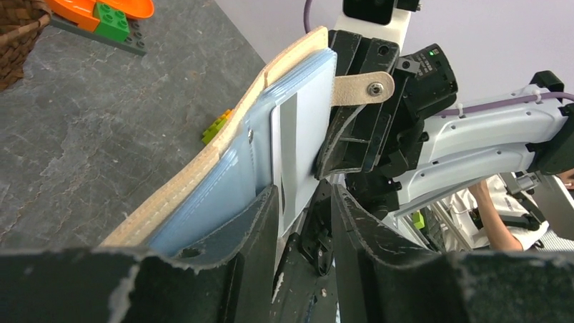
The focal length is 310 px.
How far does the arm still need to advance before the fingertips are even with the basket at (x=23, y=8)? Tell me briefly. Answer: 6.1 inches forward.
Measure how far the small coloured brick block at (x=112, y=29) is from the gripper's fingertips. Answer in a sentence. Answer: It's 13.3 inches.
Which way must you shift to be aligned with the basket at (x=23, y=8): left or right? Tell me briefly. Answer: Left, judging by the image.
